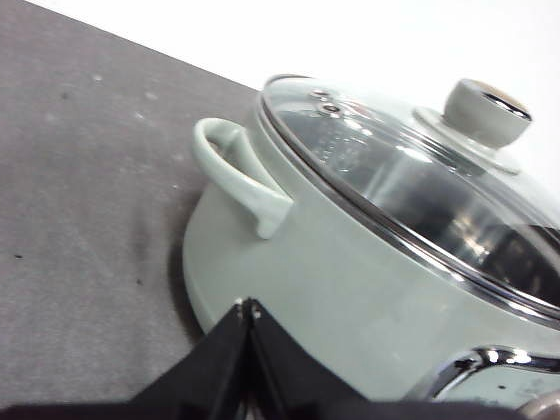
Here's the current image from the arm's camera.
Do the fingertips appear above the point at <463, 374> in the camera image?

yes

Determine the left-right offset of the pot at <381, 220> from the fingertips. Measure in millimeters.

55 mm to the right

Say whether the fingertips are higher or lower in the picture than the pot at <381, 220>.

lower

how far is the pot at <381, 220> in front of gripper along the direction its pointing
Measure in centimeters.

roughly 6.0 cm

